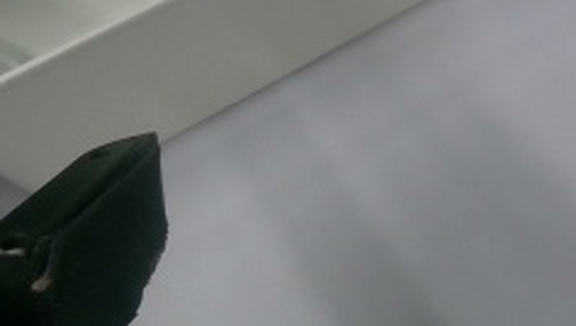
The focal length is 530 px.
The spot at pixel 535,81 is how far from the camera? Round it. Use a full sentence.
The spot at pixel 535,81 is at a depth of 27 centimeters.
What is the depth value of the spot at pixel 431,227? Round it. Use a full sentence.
The depth of the spot at pixel 431,227 is 24 centimeters.
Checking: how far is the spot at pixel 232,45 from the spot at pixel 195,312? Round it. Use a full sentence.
The spot at pixel 232,45 and the spot at pixel 195,312 are 12 centimeters apart.
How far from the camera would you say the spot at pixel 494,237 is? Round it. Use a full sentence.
The depth at the spot at pixel 494,237 is 24 centimeters.
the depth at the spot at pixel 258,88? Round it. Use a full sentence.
The spot at pixel 258,88 appears at a camera distance of 27 centimeters.
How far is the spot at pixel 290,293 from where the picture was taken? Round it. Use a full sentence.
The spot at pixel 290,293 appears at a camera distance of 24 centimeters.
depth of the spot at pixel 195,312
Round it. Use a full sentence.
The distance between the lens and the spot at pixel 195,312 is 24 centimeters.
